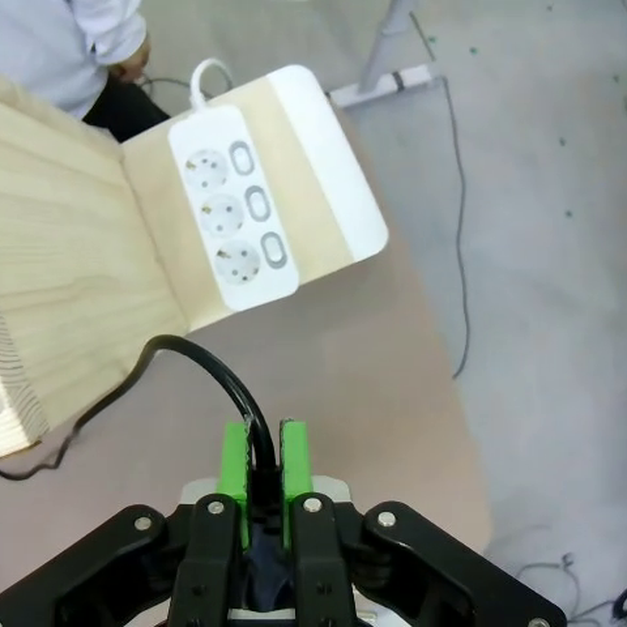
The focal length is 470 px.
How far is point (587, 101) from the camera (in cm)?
125.4
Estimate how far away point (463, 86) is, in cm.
130.1
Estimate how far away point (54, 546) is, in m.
0.56
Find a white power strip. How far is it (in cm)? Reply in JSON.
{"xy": [214, 150], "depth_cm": 39.0}
